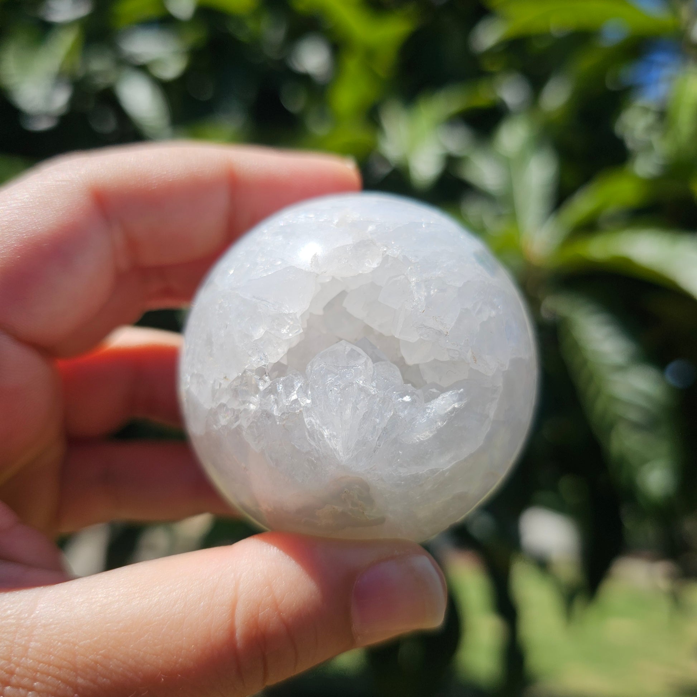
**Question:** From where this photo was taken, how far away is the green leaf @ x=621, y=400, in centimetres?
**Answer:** The depth is 61.7 cm.

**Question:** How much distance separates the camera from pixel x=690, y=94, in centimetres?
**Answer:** Its depth is about 65.5 cm.

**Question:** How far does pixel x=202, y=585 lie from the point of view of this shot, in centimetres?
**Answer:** 44.5 cm, roughly.

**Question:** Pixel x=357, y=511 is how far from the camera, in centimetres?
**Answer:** About 44.4 cm from the camera.

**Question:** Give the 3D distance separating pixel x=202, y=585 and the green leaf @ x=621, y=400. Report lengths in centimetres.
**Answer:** 32.2 cm

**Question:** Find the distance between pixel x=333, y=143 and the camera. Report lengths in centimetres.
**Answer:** It's roughly 72.0 cm from the lens.

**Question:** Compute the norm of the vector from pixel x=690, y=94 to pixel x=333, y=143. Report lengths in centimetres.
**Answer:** It comes to 26.9 cm.

